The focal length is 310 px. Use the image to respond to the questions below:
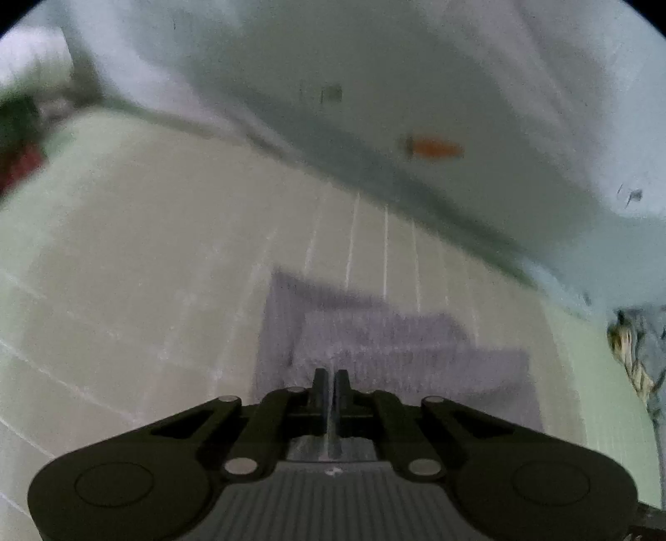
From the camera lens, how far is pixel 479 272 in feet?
1.367

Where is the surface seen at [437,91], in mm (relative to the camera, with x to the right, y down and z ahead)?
(97, -205, 236)

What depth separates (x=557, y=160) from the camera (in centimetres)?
24.9

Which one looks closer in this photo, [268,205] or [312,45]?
[312,45]

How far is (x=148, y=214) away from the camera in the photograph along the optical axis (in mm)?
252

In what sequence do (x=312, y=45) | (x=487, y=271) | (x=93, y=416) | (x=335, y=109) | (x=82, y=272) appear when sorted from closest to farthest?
(x=93, y=416) → (x=82, y=272) → (x=312, y=45) → (x=335, y=109) → (x=487, y=271)

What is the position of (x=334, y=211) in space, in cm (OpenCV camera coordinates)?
(-0.2, -11.2, 35.7)

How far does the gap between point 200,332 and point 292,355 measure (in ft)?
0.233

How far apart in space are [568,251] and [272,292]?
0.400m

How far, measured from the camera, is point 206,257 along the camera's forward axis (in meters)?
0.254

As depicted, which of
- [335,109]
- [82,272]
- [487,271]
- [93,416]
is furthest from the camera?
[487,271]

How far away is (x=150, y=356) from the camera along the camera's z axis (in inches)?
7.51

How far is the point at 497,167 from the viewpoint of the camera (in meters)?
0.283

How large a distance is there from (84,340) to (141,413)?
7.2 cm

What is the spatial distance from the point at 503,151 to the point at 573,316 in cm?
40.5

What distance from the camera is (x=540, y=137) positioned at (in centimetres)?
23.7

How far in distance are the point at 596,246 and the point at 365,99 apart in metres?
0.366

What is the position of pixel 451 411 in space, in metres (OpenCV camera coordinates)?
(0.035, 0.032, 0.086)

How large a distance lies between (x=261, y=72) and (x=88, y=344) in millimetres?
312

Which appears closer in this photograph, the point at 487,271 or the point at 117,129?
the point at 117,129

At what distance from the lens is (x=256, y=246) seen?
0.283 metres

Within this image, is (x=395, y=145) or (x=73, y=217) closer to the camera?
(x=73, y=217)

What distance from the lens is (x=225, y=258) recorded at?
0.859 feet
